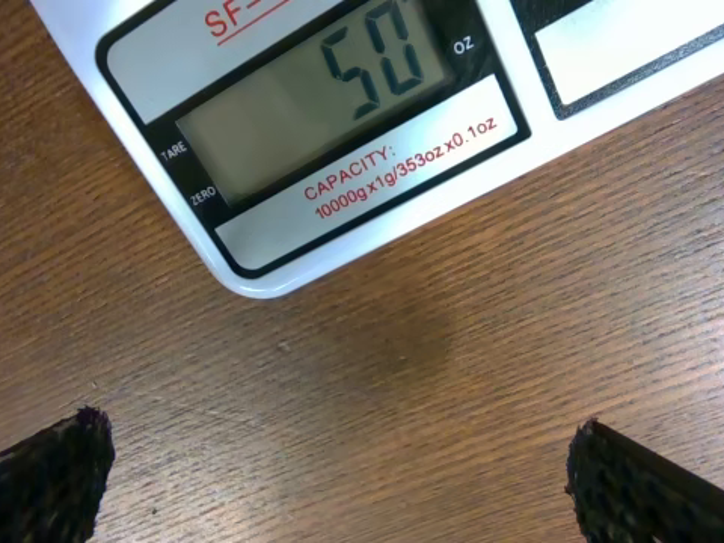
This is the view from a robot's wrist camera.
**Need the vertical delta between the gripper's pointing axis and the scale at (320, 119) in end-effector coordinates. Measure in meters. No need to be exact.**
up: 0.06

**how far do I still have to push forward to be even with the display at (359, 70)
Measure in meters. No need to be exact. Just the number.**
0.03

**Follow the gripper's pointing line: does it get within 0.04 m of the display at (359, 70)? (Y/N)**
N

